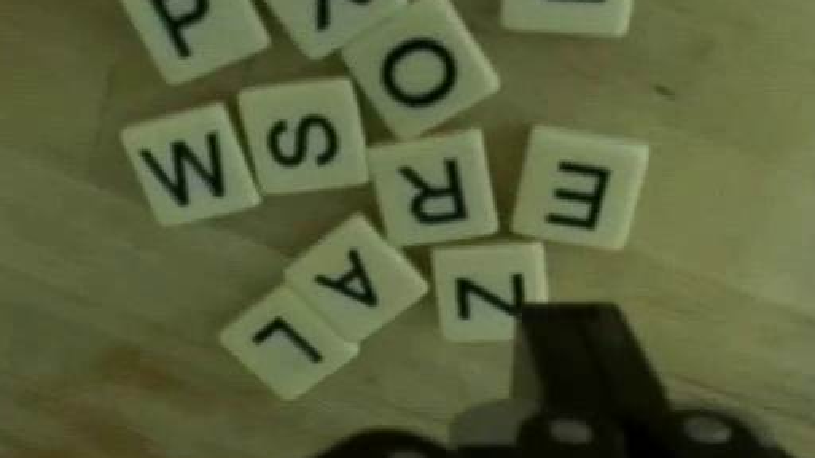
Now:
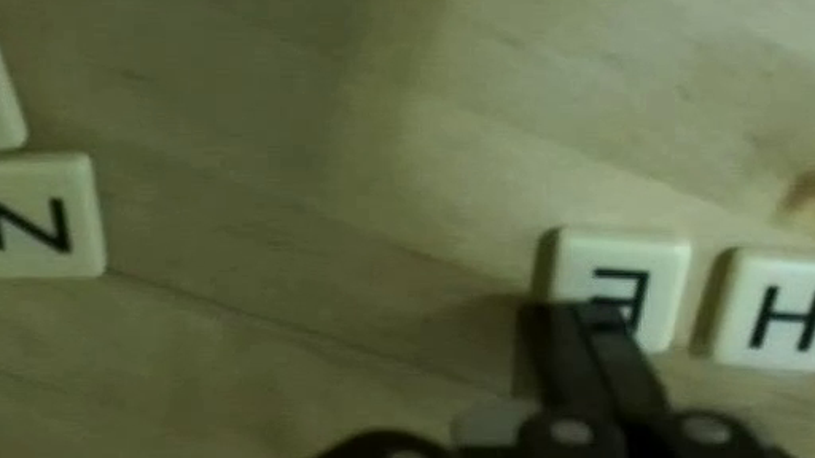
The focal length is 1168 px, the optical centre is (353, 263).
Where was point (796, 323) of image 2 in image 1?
out of view
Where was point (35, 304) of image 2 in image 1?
[479, 363]
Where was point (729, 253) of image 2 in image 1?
out of view
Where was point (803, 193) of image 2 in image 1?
out of view
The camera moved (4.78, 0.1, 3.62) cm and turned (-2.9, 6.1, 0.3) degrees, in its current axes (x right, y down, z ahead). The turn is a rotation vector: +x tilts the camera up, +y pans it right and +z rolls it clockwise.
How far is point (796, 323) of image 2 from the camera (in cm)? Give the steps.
Same point in image 1: out of view, so can't triangulate
Depth by eye ~ 17.0 cm
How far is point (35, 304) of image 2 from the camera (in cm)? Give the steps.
Same point in image 1: (479, 363)
Lens distortion: small
Without the rotation = (479, 363) rotated by (2.9, -6.1, -0.3) degrees = (354, 303)
Disparity in x = 354 - 35 = 319 px
Pixels from centre = 354 - 353 = 1 px
Depth = (focal length * move right - pixels from centre * move ahead) / disparity = (1168 * 4.78 - 1 * 3.62) / 319 = (5583.04 - 3.62) / 319 = 5579.42 / 319 = 17.5 cm
